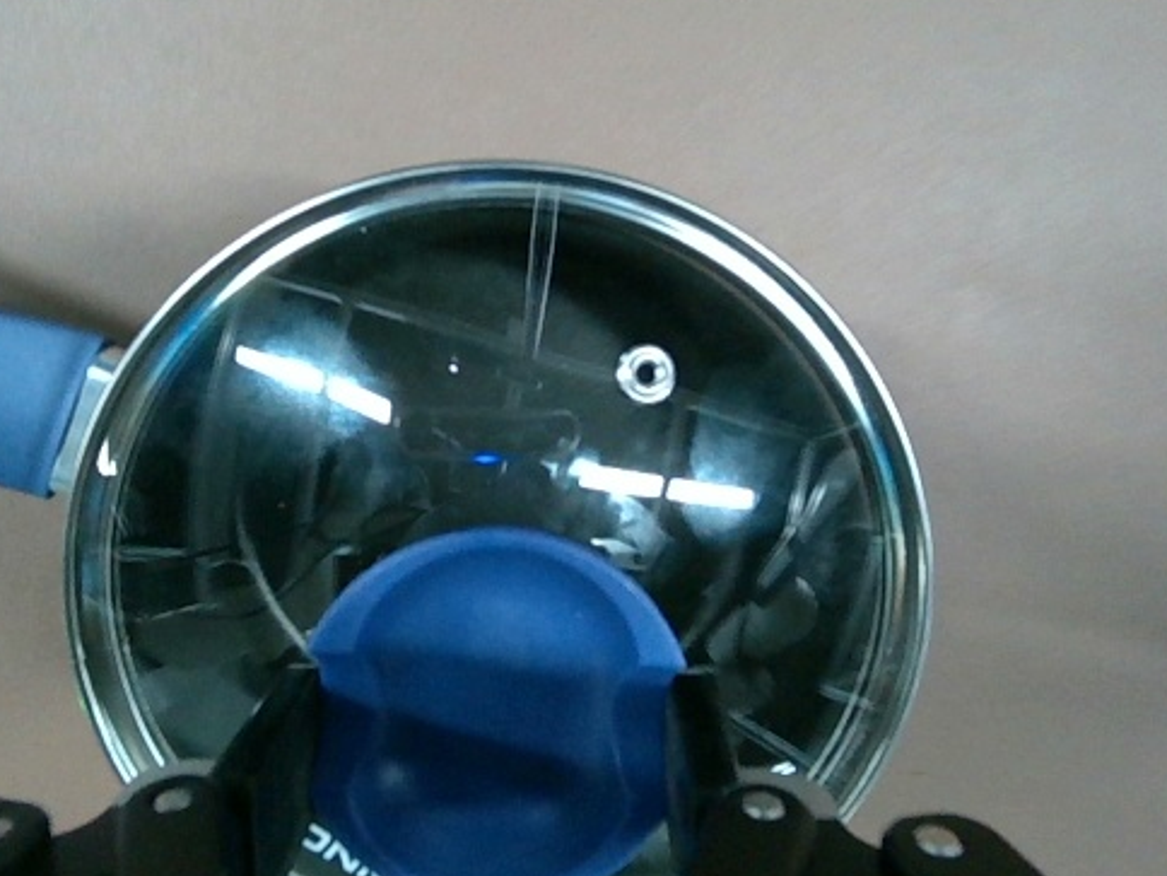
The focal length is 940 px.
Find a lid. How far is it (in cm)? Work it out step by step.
Location: (473, 346)
Endpoints: (86, 458), (919, 500)
Span in the image = √((919 − 86)² + (500 − 458)²) = 834 px
Physical span ≈ 15.8 cm
Distance = focal length × physical span ÷ span in the image = 940 × 15.8 ÷ 834 = 17.8 cm
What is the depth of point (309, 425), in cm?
18.4
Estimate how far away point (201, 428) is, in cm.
17.8
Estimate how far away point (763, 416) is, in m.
0.186
